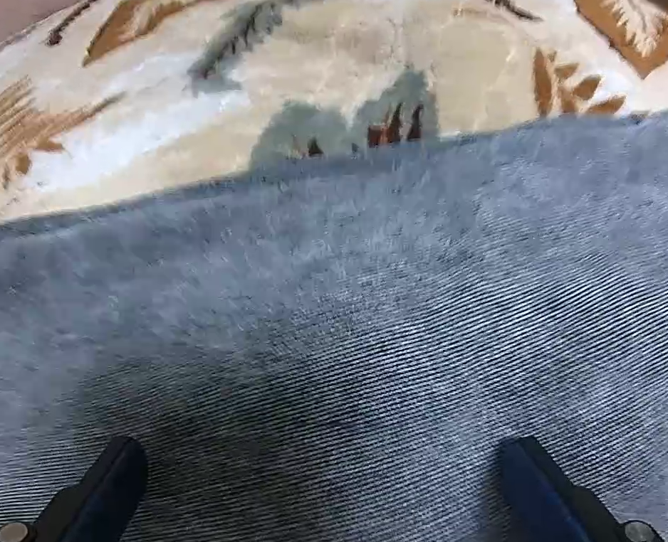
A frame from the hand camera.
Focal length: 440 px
Input: Figure out the depth difference between point <280, 285> and the closer point <363, 500>
Answer in a sentence.
Output: Seen from the camera, point <280, 285> lies further off than point <363, 500> by about 34 millimetres.
Input: Checking: how far is point <192, 274> from my camera right now? Answer in a sentence.
Output: In camera coordinates, point <192, 274> has a depth of 133 millimetres.
Input: Which object, point <107, 12> or point <53, 363>, has more distance to the camera? Answer in a sentence.
Output: Checking point <107, 12> against point <53, 363>, the farther from the camera turns out to be point <107, 12>.
Input: distance from camera to point <250, 446>? Answer in a sentence.
Output: The distance from the camera to point <250, 446> is 103 millimetres.
Input: Tell me if point <248, 470> is nearer to the camera than 190 millimetres. Write 1 for yes and 0 for no.
Output: 1
Input: How distant is point <363, 500> from point <250, 446>? Answer in a sentence.
Output: A straight line from point <250, 446> to point <363, 500> would be 32 millimetres long.
